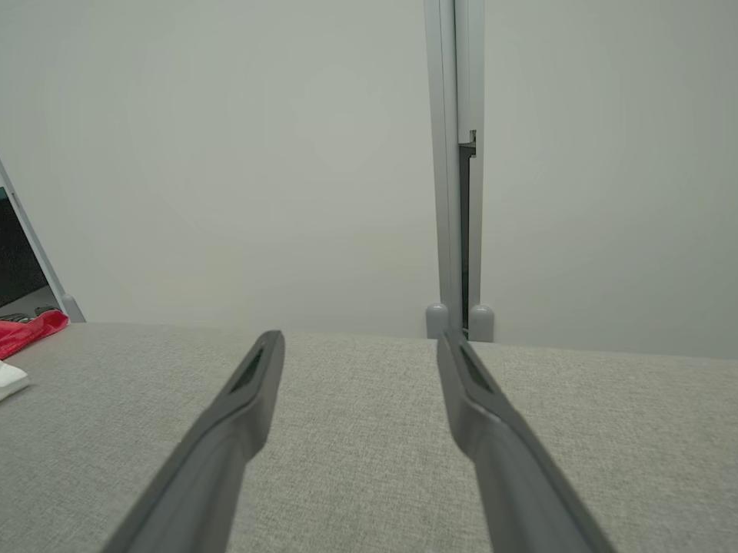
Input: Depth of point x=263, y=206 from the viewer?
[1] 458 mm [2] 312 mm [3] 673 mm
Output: 3
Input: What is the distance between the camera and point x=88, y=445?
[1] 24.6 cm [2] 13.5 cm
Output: 1
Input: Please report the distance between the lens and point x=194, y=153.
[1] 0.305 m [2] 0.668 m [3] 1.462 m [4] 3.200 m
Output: 2
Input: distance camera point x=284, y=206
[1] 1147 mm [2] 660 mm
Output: 2
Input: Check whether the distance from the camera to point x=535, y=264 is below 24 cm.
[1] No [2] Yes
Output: 1
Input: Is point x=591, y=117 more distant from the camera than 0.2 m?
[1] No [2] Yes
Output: 2
